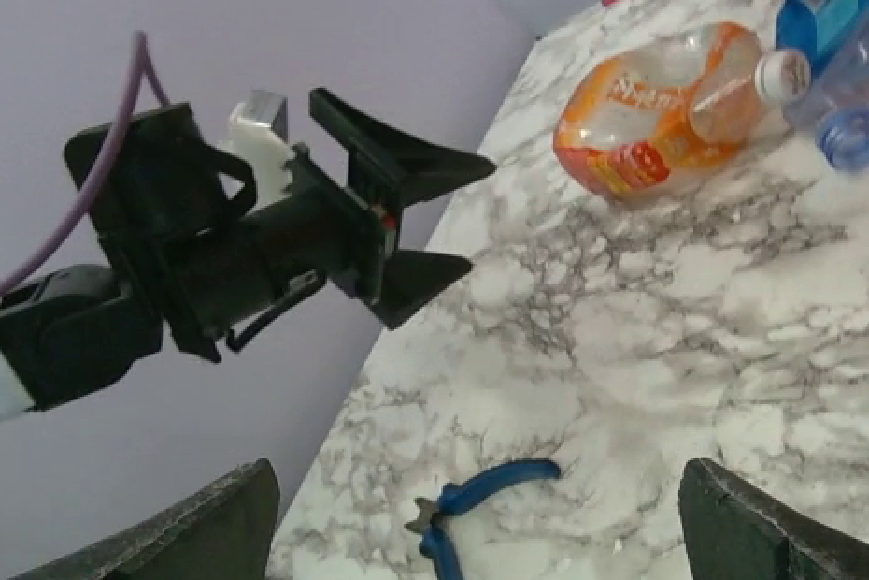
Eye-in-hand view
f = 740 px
As seen in the photo, from the gripper the cap seen at (x=783, y=70) is off to the right.
the way the bottle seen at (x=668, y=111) has to move sideways to be horizontally centred in the shot: left.
